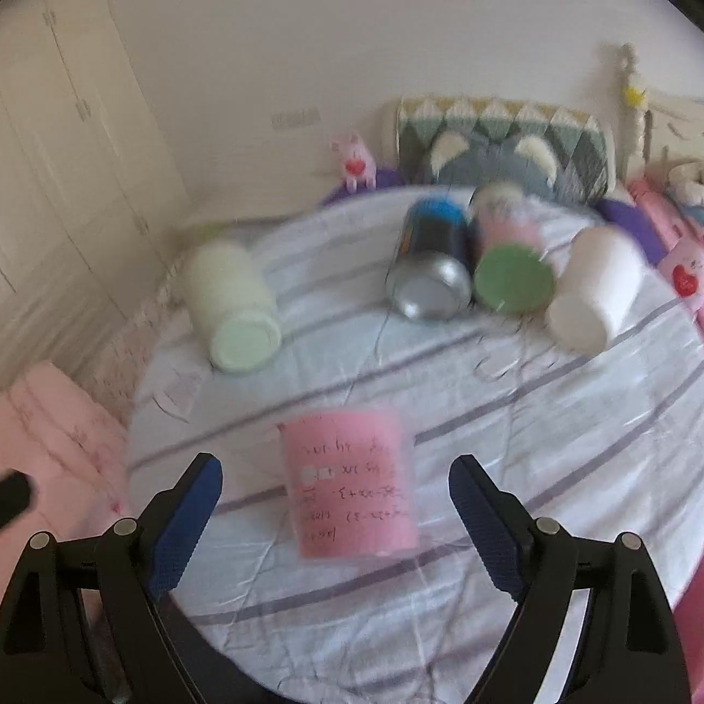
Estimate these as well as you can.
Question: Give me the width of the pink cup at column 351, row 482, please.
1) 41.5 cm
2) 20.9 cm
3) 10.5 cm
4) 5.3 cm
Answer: 4

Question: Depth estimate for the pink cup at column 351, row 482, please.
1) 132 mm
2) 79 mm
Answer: 1

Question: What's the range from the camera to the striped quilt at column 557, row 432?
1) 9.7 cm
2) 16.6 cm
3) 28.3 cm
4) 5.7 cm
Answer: 2

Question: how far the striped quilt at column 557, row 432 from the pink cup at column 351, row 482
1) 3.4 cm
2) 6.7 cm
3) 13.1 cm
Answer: 3

